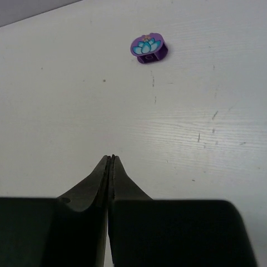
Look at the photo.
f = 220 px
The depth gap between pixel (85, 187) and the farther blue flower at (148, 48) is thirty centimetres.
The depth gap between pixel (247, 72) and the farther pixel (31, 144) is eighteen centimetres.
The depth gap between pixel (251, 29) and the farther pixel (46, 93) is eighteen centimetres.
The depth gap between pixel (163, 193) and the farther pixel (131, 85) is six centimetres.
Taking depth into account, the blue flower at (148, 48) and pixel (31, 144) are thirty-six centimetres apart.
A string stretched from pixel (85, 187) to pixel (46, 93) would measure fifty centimetres.
